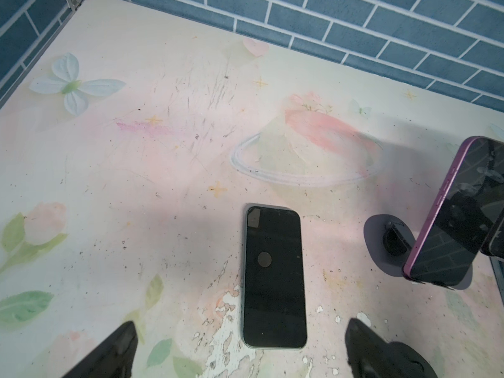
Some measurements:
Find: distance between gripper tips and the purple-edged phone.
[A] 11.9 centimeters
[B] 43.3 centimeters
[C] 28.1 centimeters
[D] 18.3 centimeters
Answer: [C] 28.1 centimeters
